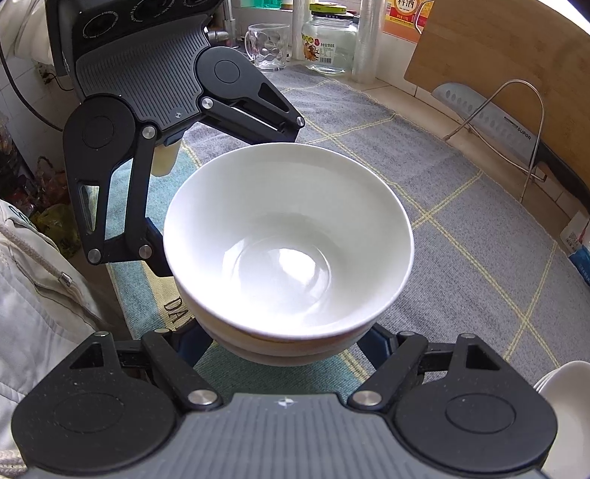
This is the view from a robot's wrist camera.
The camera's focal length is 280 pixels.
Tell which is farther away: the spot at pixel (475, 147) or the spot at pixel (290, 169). the spot at pixel (475, 147)
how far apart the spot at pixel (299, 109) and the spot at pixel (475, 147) 28.6 cm
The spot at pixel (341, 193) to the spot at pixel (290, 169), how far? 2.9 cm
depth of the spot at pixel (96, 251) 11.2 cm
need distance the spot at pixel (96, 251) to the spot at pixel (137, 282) 10.0 cm
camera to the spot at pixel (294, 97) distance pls 40.0 cm
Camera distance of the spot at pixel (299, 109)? 37.1 cm
